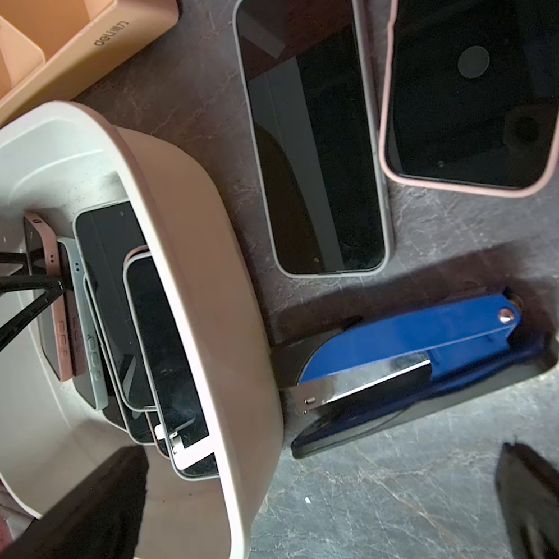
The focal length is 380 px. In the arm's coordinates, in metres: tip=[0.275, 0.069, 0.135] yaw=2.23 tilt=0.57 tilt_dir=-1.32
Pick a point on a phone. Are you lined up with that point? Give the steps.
Phone: pixel (298, 16)
Where the gripper would land: (426, 321)
Offset right in the picture ≈ -0.079 m
Offset up in the picture ≈ 0.135 m
Picture right, in the arm's axes = (cos(yaw), sin(yaw)) = (cos(2.23), sin(2.23)) = (-0.612, 0.790)
Picture up, in the arm's axes = (-sin(yaw), cos(yaw)) = (-0.790, -0.612)
Move = offset right × picture right + offset up × picture up = -0.079 × (-0.612, 0.790) + 0.135 × (-0.790, -0.612) = (-0.058, -0.145) m
Target = tip + move = (0.275, 0.069) + (-0.058, -0.145) = (0.217, -0.076) m
Distance to move = √((-0.058)² + (-0.145)²) = 0.156 m
Lined up (within 0.02 m)? 0.156 ≥ 0.02, so no
